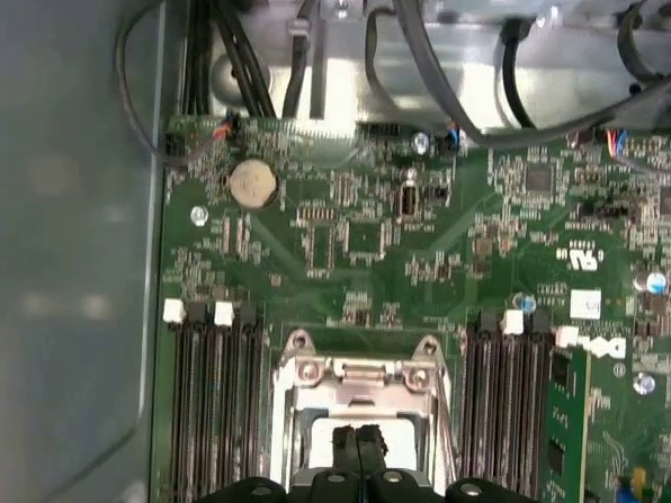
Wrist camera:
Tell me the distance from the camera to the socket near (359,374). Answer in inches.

7.3 inches

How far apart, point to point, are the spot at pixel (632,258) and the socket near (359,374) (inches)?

5.0 inches

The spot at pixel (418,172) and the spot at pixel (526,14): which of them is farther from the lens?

the spot at pixel (418,172)

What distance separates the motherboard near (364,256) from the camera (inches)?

7.6 inches

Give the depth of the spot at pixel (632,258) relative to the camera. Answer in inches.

7.6 inches

